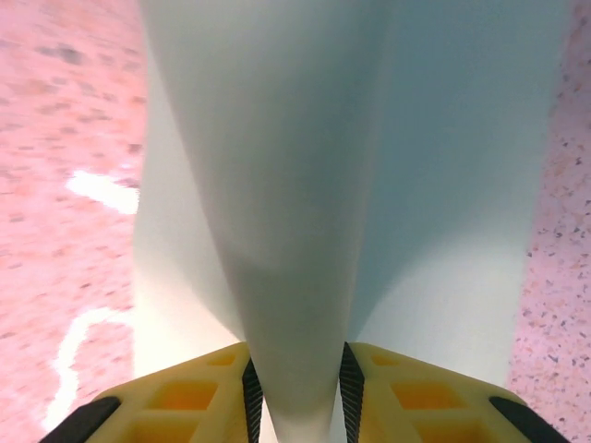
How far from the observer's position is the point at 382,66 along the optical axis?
9.3 cm

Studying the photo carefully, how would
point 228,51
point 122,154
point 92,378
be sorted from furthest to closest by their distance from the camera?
point 92,378 → point 122,154 → point 228,51

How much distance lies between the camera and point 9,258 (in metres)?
0.132

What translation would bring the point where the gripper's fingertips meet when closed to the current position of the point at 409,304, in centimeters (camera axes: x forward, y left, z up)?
(2.7, -3.6, 0.8)

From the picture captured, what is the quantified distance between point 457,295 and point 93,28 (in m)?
0.138

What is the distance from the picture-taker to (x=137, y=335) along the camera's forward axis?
0.144 m

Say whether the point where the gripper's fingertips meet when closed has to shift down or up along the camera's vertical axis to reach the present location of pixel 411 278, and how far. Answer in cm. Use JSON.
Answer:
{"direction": "up", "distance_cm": 1.7}

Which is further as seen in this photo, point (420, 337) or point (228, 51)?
point (420, 337)

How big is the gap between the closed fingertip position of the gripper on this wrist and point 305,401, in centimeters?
1.2

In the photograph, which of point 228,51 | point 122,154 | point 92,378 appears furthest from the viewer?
point 92,378

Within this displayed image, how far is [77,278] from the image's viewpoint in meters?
0.134

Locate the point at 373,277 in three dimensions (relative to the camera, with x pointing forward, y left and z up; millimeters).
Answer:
(115, -24, -16)

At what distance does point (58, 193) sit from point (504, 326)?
163mm

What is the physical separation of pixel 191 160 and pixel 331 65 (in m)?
0.045

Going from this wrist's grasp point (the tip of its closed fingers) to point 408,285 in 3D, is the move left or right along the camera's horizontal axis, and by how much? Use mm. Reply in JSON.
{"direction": "right", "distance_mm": 35}

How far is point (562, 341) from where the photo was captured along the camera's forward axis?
135mm

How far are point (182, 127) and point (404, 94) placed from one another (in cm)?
6.2

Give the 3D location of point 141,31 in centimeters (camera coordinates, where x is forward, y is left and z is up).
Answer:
(9.5, 4.1, 5.2)

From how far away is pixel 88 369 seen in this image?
0.513 ft

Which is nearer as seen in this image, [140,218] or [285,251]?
[285,251]

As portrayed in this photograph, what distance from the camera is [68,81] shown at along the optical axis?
0.102 m

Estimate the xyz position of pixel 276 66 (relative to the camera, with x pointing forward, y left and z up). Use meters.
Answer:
(0.087, 0.005, 0.038)

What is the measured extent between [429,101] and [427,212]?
3.3 cm

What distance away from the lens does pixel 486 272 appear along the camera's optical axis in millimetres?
123

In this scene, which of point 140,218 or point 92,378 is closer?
point 140,218

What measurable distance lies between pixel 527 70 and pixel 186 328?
5.30 inches

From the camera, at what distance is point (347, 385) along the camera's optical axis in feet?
0.282
